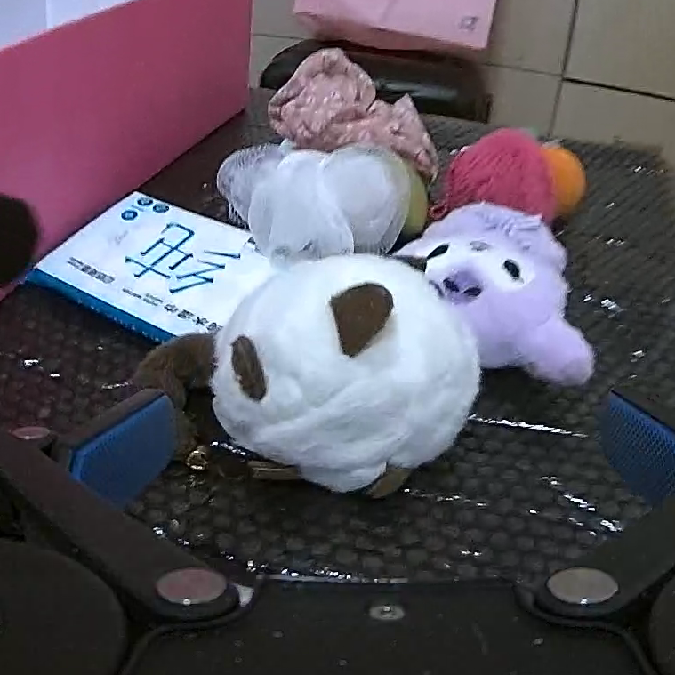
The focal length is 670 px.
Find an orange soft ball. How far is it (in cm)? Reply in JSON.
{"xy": [570, 180], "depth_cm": 36.5}
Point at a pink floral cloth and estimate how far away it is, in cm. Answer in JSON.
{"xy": [328, 104], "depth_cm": 36.5}
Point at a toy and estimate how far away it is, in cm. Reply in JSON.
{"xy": [495, 261], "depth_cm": 28.0}
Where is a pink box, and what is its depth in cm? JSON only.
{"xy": [51, 76], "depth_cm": 27.4}
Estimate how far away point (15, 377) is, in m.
0.237
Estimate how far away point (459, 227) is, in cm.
30.6
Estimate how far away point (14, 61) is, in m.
0.248
